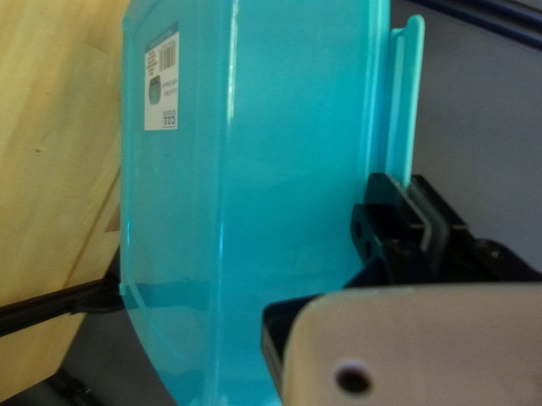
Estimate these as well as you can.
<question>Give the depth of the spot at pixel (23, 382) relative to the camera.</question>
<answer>470 mm, roughly.</answer>
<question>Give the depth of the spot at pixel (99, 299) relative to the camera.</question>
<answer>471 mm, roughly.</answer>
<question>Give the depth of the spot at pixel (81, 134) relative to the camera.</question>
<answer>348 mm, roughly.</answer>
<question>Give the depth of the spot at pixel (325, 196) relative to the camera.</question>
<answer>152 mm, roughly.</answer>
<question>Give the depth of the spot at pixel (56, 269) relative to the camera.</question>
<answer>416 mm, roughly.</answer>
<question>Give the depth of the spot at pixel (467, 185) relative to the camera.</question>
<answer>556 mm, roughly.</answer>
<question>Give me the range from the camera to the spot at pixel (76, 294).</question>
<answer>The depth is 453 mm.</answer>
